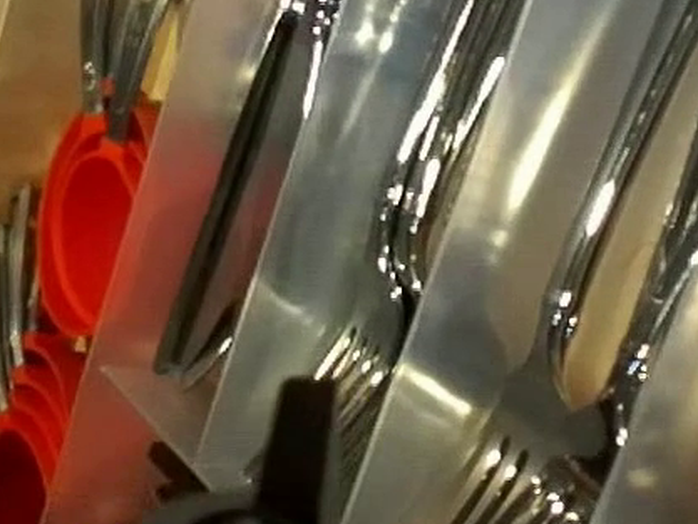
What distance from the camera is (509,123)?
0.964 ft

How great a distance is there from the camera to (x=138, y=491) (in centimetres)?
44.1

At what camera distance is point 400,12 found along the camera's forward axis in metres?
0.353

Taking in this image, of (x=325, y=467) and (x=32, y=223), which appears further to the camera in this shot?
(x=32, y=223)

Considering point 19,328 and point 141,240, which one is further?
point 19,328

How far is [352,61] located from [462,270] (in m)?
0.084

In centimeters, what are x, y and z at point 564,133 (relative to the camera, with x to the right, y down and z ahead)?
(5.2, -3.1, 29.6)

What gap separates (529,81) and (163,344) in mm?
183

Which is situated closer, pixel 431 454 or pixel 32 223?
pixel 431 454

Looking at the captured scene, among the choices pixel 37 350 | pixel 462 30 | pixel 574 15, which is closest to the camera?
pixel 574 15

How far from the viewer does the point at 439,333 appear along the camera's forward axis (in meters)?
0.303

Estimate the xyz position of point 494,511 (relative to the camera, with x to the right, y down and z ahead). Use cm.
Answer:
(3.5, 6.0, 29.1)

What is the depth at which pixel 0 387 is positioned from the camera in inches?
18.86

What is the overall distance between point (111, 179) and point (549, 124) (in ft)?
0.699

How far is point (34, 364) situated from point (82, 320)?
3.2cm

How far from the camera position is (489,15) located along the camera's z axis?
0.336 metres

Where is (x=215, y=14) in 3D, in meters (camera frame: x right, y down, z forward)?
(-0.044, -0.081, 0.408)

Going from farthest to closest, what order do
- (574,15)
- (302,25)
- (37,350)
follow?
(37,350), (302,25), (574,15)

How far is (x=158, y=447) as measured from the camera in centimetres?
43.1

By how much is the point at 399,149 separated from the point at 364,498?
100mm

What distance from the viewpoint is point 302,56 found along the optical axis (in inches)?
16.06

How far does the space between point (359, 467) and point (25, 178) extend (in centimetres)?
25.1

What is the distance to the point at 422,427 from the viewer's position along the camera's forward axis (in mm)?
306
